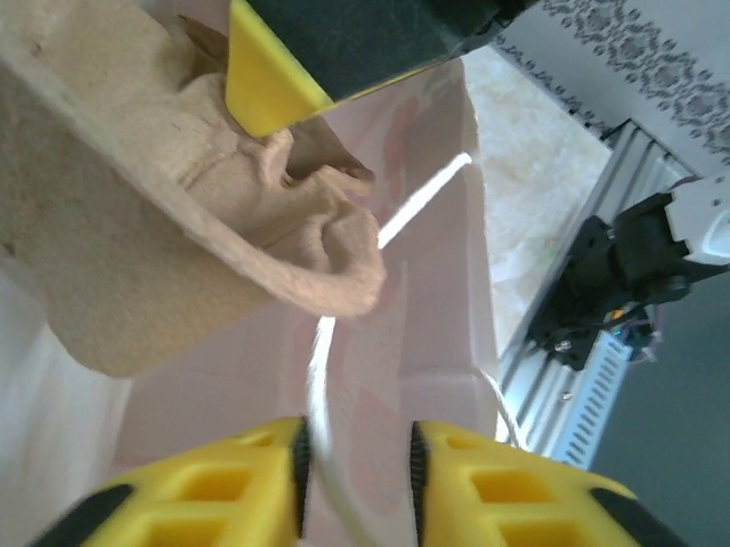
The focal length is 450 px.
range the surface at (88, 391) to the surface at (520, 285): 41.4 cm
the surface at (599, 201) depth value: 57.2 cm
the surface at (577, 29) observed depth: 61.2 cm
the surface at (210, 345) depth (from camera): 36.7 cm
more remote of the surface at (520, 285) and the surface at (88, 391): The surface at (520, 285)
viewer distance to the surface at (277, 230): 13.0 cm
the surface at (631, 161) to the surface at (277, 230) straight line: 65.2 cm
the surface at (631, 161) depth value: 61.9 cm
